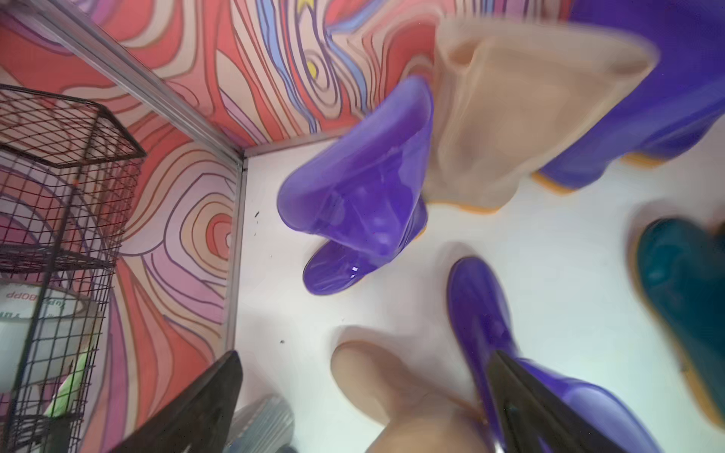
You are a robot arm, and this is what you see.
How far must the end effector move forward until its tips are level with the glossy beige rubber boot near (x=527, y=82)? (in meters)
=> I'd say 0.184 meters.
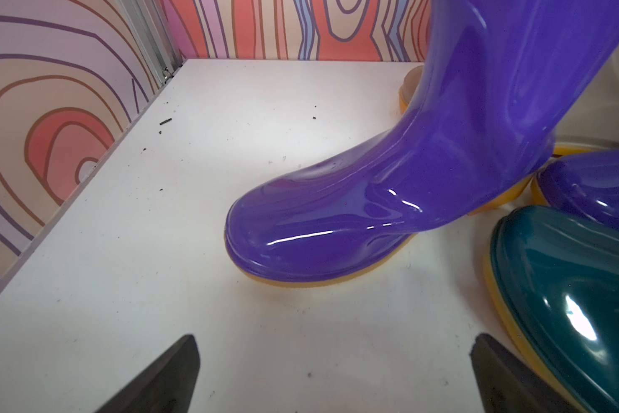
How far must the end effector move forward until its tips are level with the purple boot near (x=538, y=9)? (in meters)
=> I'd say 0.045 meters.
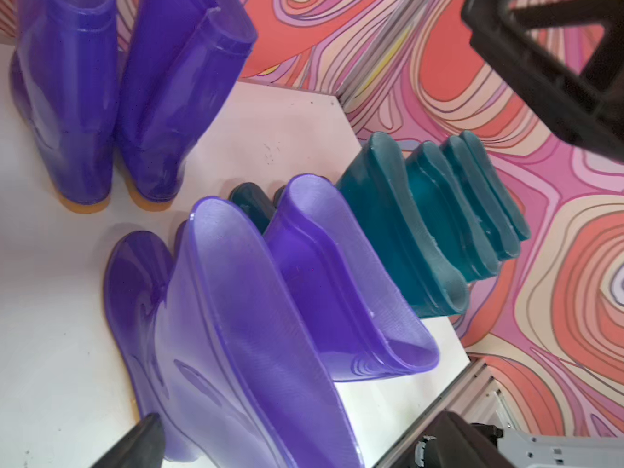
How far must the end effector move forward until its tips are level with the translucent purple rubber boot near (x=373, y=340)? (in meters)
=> I'd say 0.096 meters.
